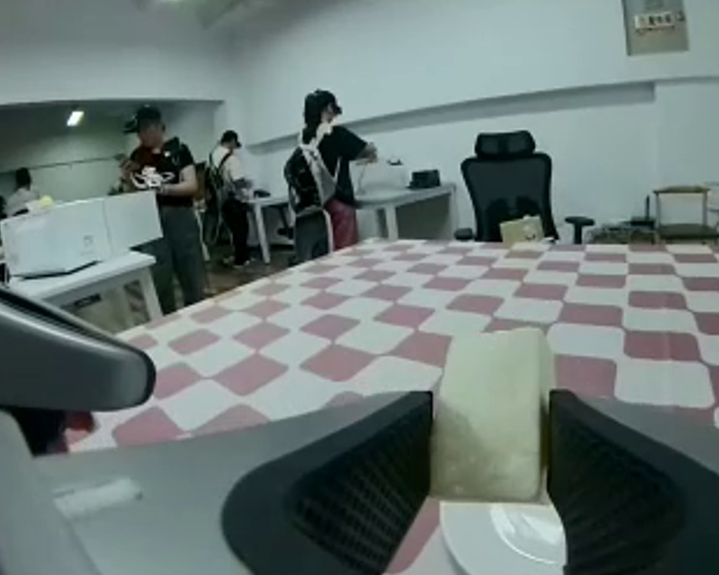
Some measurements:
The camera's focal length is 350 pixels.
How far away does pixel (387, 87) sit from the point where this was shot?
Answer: Approximately 3.03m
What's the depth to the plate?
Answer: Approximately 0.17m
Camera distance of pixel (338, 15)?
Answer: Approximately 3.11m
